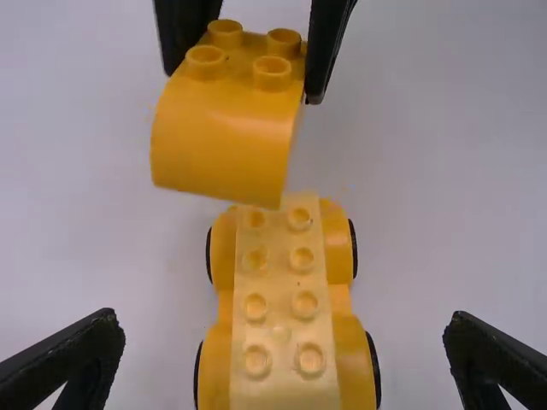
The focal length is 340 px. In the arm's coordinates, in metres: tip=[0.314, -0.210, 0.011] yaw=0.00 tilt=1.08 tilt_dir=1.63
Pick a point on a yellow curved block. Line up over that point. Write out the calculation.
Yellow curved block: pixel (225, 127)
Where the gripper would land: (286, 338)
Offset right in the image ≈ -0.006 m
Offset up in the image ≈ 0.030 m
Image right, in the arm's axes = (cos(yaw), sin(yaw)) = (cos(0.00), sin(0.00)) = (1.000, 0.000)
Image up, in the arm's axes = (-sin(yaw), cos(yaw)) = (0.000, 1.000)
Move = offset right * image right + offset up * image up = -0.006 * (1.000, 0.000) + 0.030 * (0.000, 1.000) = (-0.006, 0.030) m
Goal = tip + move = (0.314, -0.210) + (-0.006, 0.030) = (0.308, -0.180) m
Distance to move = sqrt((-0.006)^2 + 0.030^2) = 0.031 m
Already lined up (within 0.02 m)? 0.031 >= 0.02, so no
